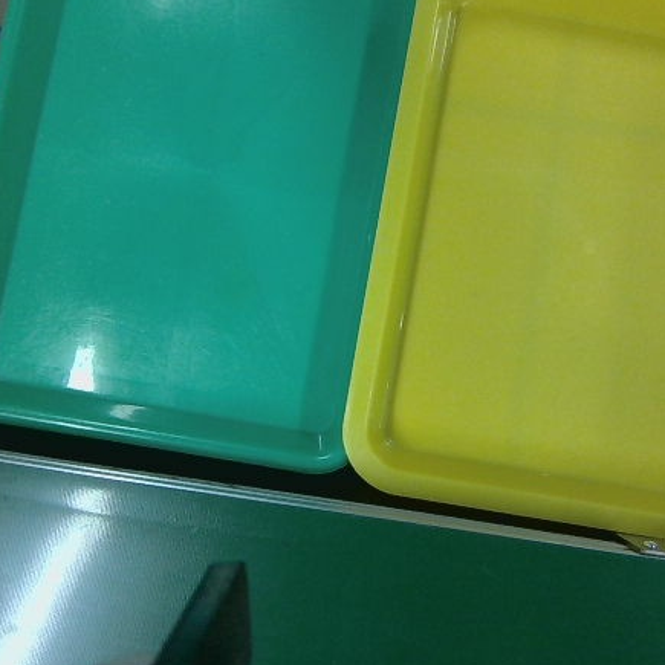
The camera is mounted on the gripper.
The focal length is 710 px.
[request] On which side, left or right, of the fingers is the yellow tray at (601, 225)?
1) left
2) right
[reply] 2)
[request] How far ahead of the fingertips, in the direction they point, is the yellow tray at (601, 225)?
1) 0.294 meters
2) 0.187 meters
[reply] 1)
